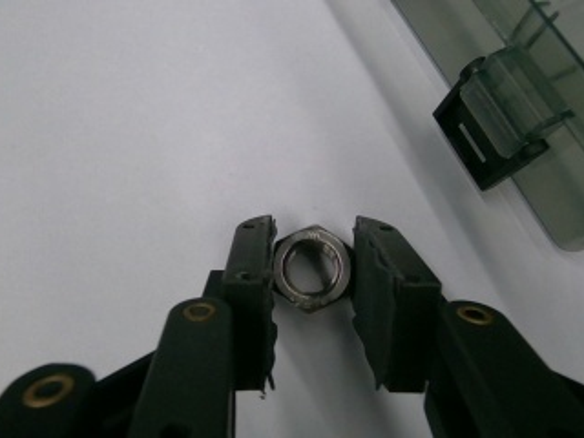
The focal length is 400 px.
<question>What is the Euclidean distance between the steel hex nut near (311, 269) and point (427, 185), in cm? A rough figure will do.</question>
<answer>approximately 5 cm</answer>
